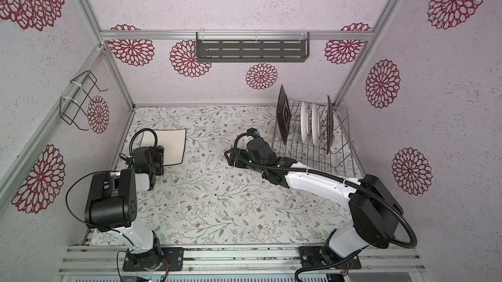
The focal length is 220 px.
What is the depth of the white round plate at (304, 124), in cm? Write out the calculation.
Actual span ≈ 17.9 cm
Endpoints: (304, 104), (304, 143)
Span in the image = 143 - 104 = 39 px
Distance from the camera = focal length × actual span / span in the image = 220 × 17.9 / 39 = 101.0 cm
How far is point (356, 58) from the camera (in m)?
1.056
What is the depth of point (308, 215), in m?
0.859
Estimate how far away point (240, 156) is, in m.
0.759
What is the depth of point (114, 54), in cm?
102.5
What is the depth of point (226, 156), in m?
0.821
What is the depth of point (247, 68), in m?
1.104
